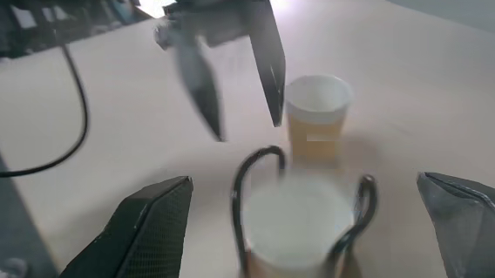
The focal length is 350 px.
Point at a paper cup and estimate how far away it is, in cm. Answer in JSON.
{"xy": [308, 132], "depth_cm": 35.5}
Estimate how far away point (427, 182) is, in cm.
9.4
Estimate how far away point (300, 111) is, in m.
0.335
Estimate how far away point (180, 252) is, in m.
0.092
